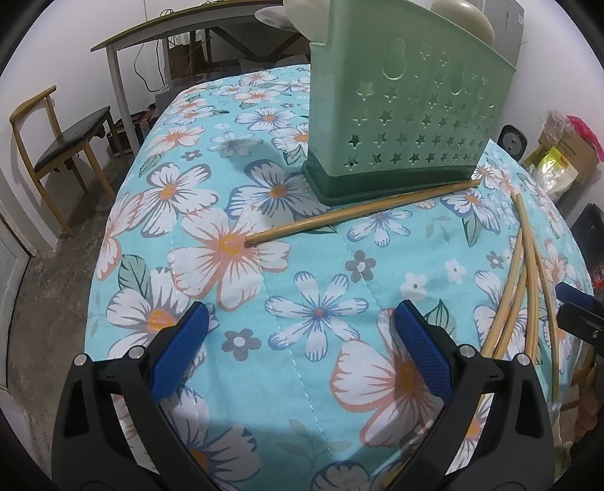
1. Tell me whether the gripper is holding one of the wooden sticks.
No, its fingers are empty.
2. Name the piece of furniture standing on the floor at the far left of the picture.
It is a wooden chair with a dark seat.
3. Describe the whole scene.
A gripper with blue pads on its fingers reaches over a table covered in a light blue floral cloth. A green container with star-shaped holes stands on the cloth, with one wooden stick lying in front of it and several more sticks grouped to the right. Behind the table are a chair, another table and some assorted items against pale walls.
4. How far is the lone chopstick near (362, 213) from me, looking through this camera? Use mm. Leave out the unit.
150
